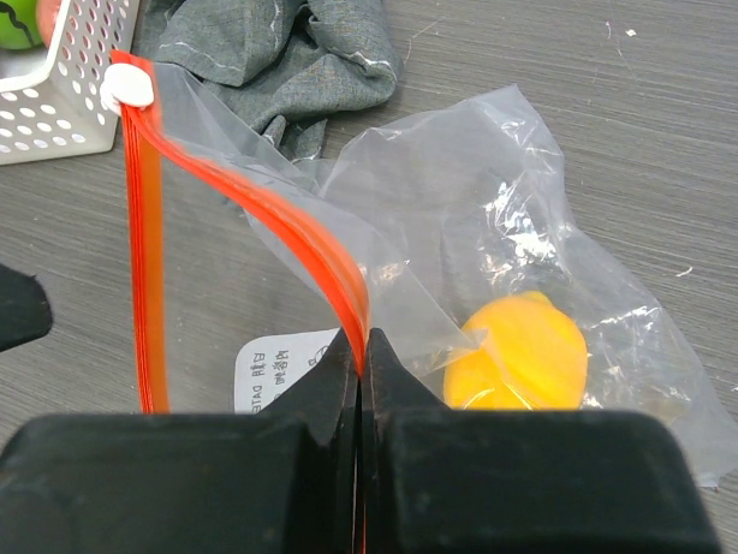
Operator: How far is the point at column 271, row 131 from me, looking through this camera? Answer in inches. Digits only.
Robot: 12.1
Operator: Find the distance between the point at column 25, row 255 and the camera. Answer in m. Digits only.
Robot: 0.335
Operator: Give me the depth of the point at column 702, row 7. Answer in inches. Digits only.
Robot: 14.9
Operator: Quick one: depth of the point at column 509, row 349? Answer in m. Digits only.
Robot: 0.239
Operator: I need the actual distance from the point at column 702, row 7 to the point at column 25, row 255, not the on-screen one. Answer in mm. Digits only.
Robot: 554
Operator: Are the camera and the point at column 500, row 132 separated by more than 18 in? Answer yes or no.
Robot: No.
